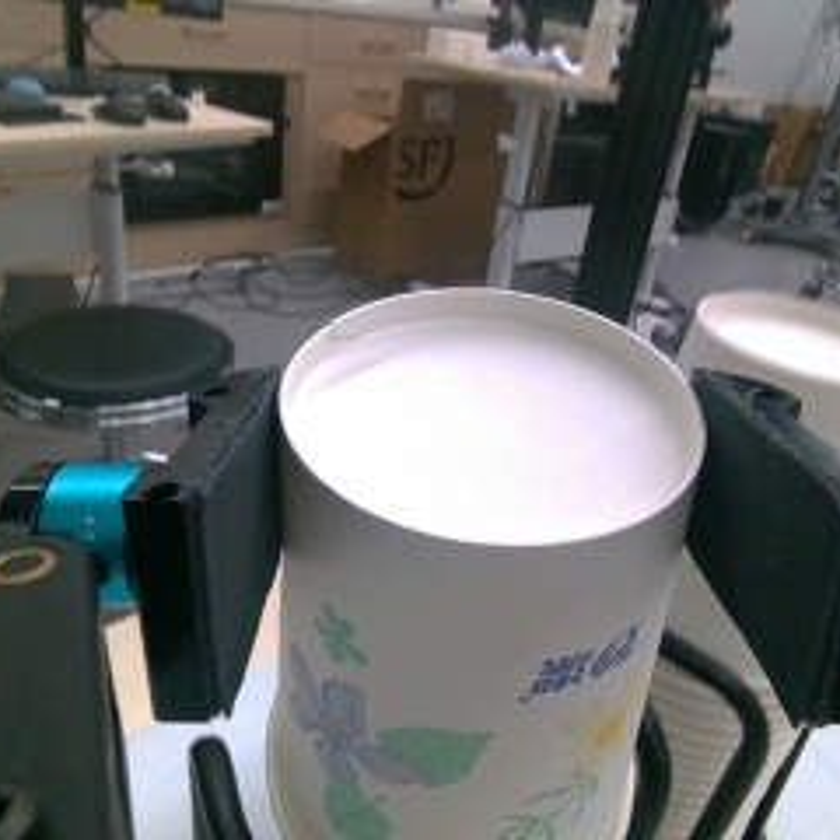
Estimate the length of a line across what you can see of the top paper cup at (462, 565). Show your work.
Real span ≈ 4.7 cm
Edge pixels: (283, 560), (675, 572)
Apparent span = √((675 − 283)² + (572 − 560)²) = 392 px
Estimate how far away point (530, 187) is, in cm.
210.1
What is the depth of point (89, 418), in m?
0.911
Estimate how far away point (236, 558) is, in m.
0.082
